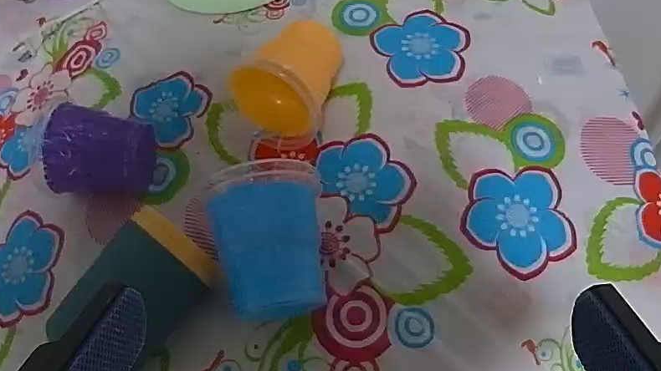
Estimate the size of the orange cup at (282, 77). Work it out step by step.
Physical size: about 8.9 cm
Edges: (263, 131), (304, 20)
Size in pixels = sqrt((304 - 263)^2 + (131 - 20)^2) = 118 px
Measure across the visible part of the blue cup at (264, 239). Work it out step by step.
Physical size: about 6.2 cm
Edges: (214, 242), (319, 237)
Size in pixels = sqrt((319 - 214)^2 + (242 - 237)^2) = 105 px
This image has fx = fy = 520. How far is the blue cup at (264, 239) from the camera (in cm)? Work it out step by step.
Depth = focal length * physical size / size in pixels = 520 * 6.2 / 105 = 30.7 cm
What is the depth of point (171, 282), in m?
0.277
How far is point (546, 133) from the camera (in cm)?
38.1
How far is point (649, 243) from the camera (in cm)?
32.2
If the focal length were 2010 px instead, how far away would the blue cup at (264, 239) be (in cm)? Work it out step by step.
Depth = focal length * physical size / size in pixels = 2010 * 6.2 / 105 = 118.7 cm
